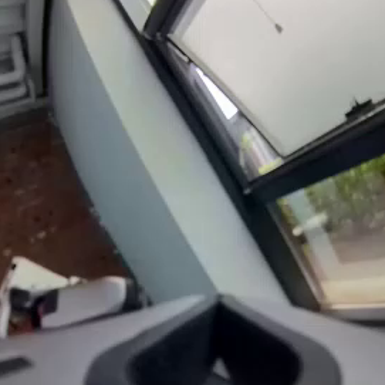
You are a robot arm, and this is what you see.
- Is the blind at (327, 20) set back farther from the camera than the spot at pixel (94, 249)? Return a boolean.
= false
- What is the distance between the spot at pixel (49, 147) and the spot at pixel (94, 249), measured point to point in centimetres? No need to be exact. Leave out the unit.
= 94
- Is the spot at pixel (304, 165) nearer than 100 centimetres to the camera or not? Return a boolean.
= true
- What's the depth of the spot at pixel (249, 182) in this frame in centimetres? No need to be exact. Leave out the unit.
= 77
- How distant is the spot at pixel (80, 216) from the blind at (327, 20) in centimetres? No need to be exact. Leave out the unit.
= 189
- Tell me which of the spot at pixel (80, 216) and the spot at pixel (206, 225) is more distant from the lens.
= spot at pixel (80, 216)
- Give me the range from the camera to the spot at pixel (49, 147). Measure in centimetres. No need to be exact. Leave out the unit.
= 165
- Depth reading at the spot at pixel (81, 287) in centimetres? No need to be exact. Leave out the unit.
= 14
